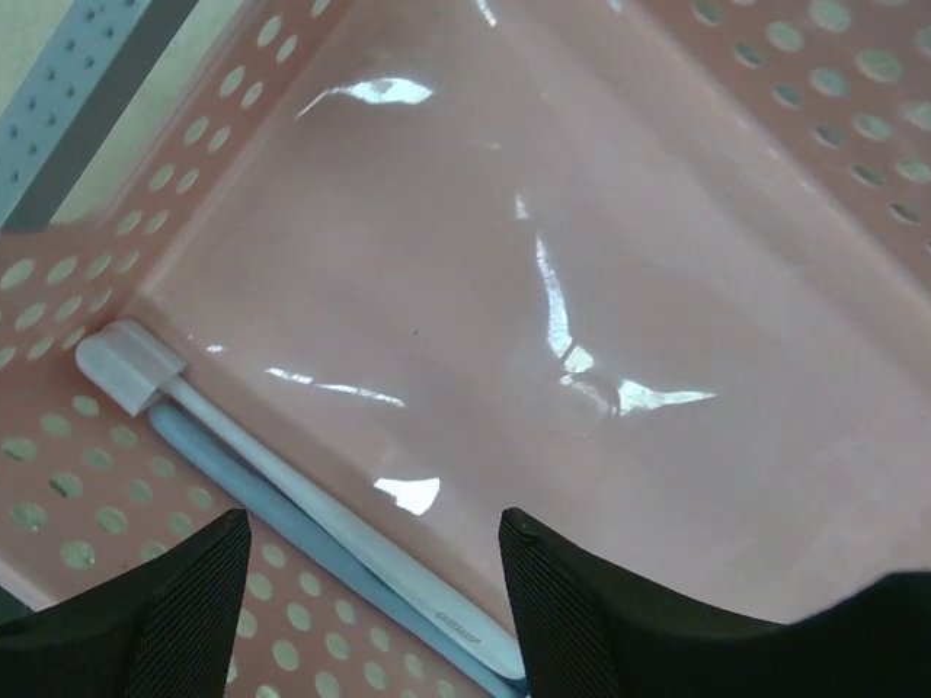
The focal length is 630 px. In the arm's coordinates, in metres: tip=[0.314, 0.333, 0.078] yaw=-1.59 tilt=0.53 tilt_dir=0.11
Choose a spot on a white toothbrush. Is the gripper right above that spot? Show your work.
White toothbrush: at (131, 367)
Spot straight below the gripper: (389, 425)
Gap right in the picture ≈ -0.075 m
Gap up in the picture ≈ 0.024 m
Picture right, in the arm's axes = (cos(yaw), sin(yaw)) = (cos(-1.59), sin(-1.59)) = (-0.019, -1.000)
Picture up, in the arm's axes = (-sin(yaw), cos(yaw)) = (1.000, -0.019)
Move = gap right × picture right + gap up × picture up = -0.075 × (-0.019, -1.000) + 0.024 × (1.000, -0.019) = (0.025, 0.075) m
New position = tip + move = (0.314, 0.333) + (0.025, 0.075) = (0.339, 0.408) m
Length of the move = √(0.025² + 0.075²) = 0.079 m
Lined up (within 0.02 m)? 0.079 ≥ 0.02, so no
